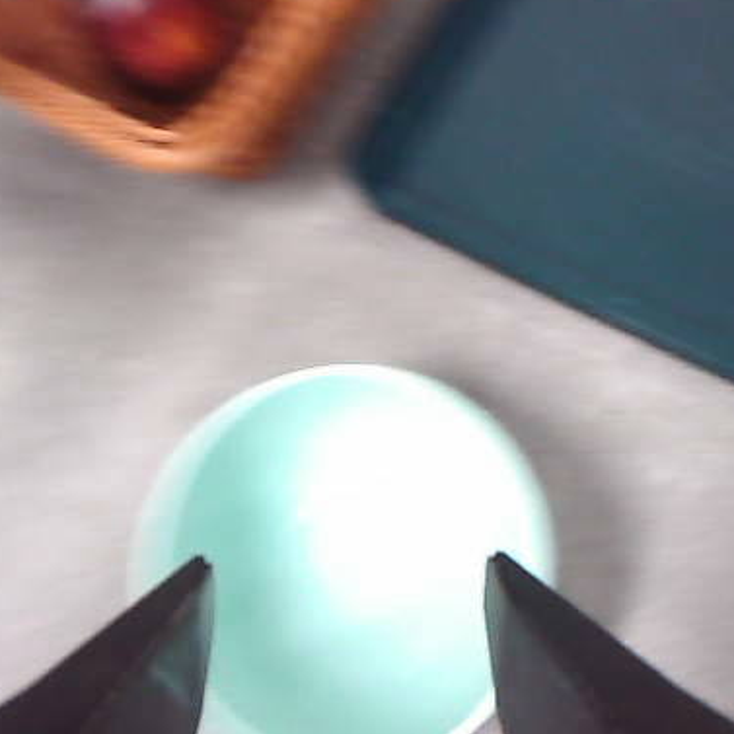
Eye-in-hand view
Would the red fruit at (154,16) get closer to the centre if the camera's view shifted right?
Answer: no
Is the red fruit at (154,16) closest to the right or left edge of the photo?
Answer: left
